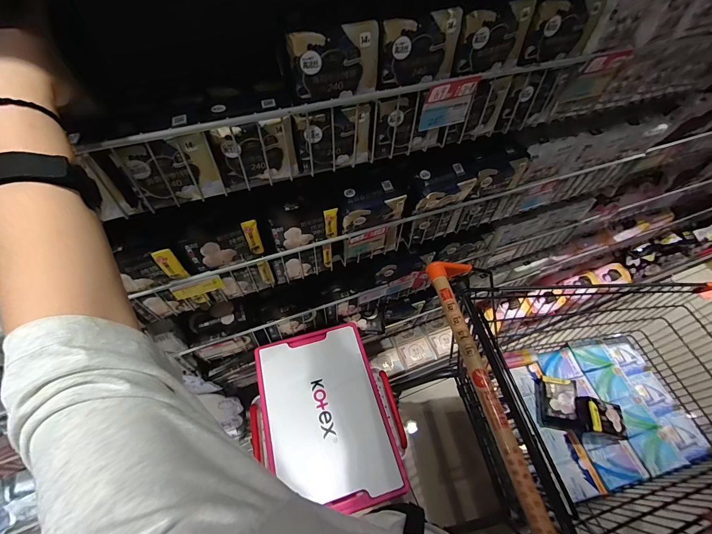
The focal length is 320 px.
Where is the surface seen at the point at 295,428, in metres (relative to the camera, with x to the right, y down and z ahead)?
(-0.138, 0.371, 0.737)

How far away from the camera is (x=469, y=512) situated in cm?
120.1

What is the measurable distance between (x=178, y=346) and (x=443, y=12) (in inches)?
30.46

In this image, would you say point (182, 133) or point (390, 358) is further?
point (390, 358)

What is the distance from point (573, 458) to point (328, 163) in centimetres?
100.8

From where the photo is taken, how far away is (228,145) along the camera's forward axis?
0.409m

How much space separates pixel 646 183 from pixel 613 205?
18.5 centimetres

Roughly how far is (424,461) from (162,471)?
1310 mm

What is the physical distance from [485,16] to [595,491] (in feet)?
3.562

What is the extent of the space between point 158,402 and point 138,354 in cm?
3.9

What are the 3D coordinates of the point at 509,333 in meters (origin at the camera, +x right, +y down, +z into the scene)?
(0.455, 0.199, 0.960)

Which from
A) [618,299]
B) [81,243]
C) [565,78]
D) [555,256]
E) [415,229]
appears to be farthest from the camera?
[555,256]

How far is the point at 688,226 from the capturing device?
1497 mm

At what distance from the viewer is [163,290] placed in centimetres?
54.6

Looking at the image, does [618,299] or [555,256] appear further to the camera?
[555,256]

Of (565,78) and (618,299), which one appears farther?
(618,299)

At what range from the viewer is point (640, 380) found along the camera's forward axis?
0.994 metres

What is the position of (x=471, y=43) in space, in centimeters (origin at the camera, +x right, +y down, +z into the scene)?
(14.8, -28.8, 42.3)

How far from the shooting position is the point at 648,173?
42.28 inches

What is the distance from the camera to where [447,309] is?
0.555 meters

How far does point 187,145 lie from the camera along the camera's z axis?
1.254 ft

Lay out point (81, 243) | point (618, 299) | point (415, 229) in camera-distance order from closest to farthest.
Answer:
1. point (81, 243)
2. point (415, 229)
3. point (618, 299)

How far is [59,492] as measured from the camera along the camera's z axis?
0.154m
